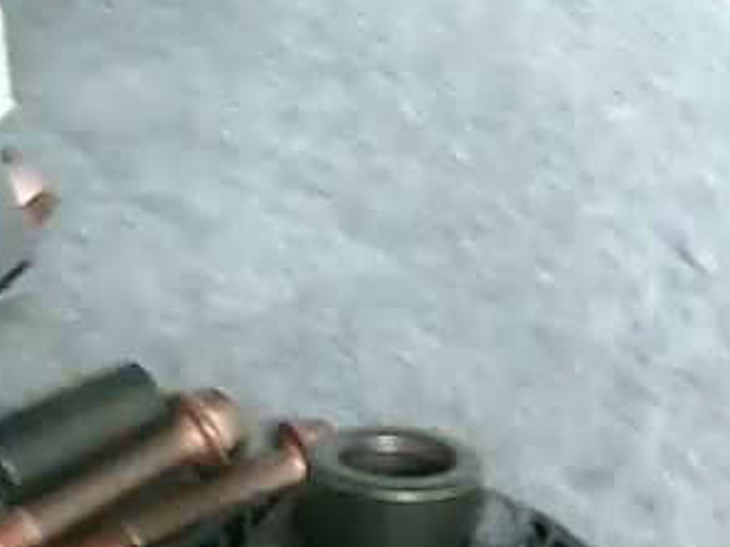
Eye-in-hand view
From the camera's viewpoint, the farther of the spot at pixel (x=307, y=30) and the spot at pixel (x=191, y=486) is the spot at pixel (x=307, y=30).
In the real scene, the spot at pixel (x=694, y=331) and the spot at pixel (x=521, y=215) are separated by 57 mm, point to point.
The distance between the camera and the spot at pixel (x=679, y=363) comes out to 276 mm.
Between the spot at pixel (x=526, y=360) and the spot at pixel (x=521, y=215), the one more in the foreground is the spot at pixel (x=526, y=360).
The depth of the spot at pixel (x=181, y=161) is 296 mm.
